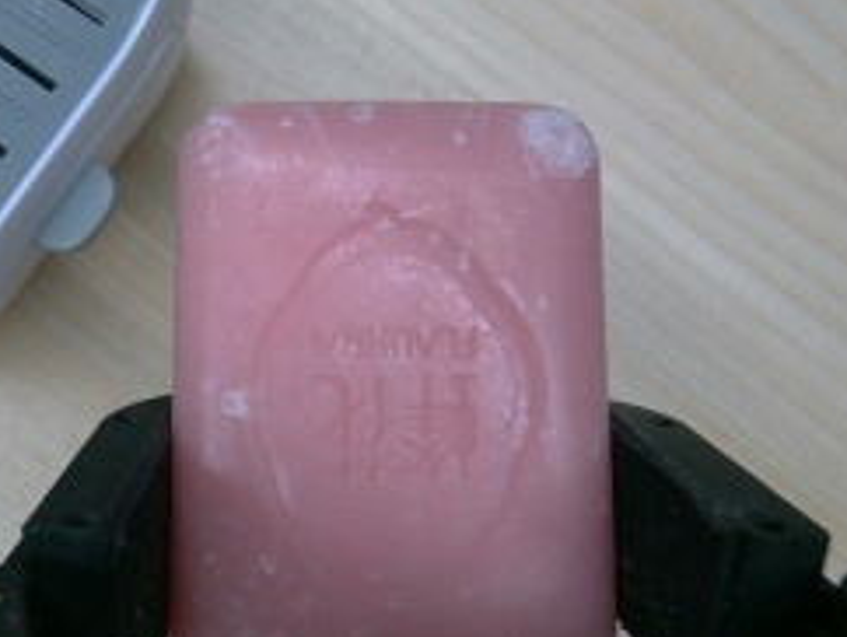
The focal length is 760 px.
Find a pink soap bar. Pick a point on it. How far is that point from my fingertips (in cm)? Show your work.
Where the fingertips would meet: at (377, 449), depth ≈ 11.2 cm
Pink soap bar: at (393, 603), depth ≈ 8.4 cm
Ahead = object depth − fingertip depth = 8.4 − 11.2 = -2.8 cm
Right of the fingertips ≈ 0.0 cm
Down from the fingertips ≈ 1.5 cm
Total distance = √(ahead² + right² + down²) = √((-2.8)² + 0.0² + 1.5²) = 3.2 cm
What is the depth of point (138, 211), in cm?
19.2
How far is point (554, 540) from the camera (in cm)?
8.5
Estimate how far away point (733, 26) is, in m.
0.192
